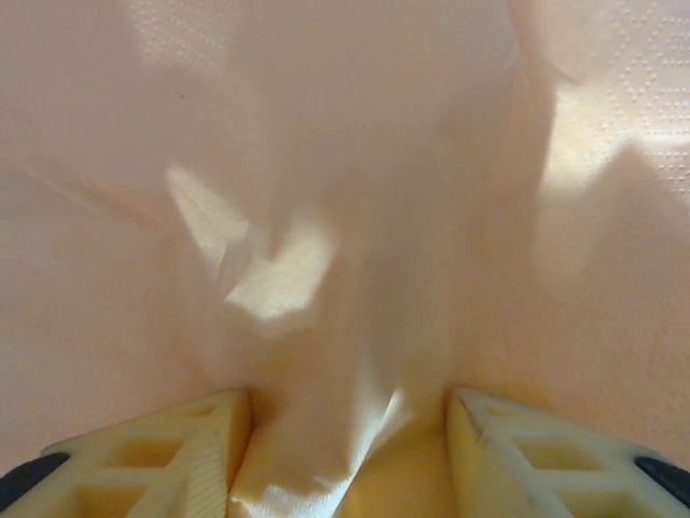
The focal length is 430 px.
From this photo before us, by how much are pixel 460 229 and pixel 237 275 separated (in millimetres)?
45

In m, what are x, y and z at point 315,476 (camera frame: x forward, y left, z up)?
(0.078, 0.005, -0.040)

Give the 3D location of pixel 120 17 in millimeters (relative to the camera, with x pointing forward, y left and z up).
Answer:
(90, 48, 52)

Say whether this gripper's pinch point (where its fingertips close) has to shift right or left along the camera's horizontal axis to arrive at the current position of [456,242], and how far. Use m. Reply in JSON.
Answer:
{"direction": "right", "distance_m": 0.021}

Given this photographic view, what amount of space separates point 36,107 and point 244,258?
5.5cm

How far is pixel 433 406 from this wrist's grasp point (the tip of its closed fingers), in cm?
2.1

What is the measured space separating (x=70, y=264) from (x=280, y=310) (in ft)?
0.15

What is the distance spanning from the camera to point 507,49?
3.26 inches

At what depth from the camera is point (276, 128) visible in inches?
3.39

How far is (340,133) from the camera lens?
8.5 centimetres

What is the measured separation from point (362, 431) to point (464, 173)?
0.05 meters

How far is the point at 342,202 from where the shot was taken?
8.4 centimetres

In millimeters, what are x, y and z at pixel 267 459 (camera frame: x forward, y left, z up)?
(78, 14, -37)

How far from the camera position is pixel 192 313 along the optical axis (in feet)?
0.28

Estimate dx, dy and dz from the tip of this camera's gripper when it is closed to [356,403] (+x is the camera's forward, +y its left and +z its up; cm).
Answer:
(-1.5, -0.1, 0.7)

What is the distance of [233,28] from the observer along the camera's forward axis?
89mm

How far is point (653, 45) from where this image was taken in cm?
8.0

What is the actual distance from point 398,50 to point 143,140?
56mm

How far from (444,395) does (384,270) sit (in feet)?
0.09

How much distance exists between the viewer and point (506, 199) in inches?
3.21

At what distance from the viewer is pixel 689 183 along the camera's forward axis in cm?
7.8
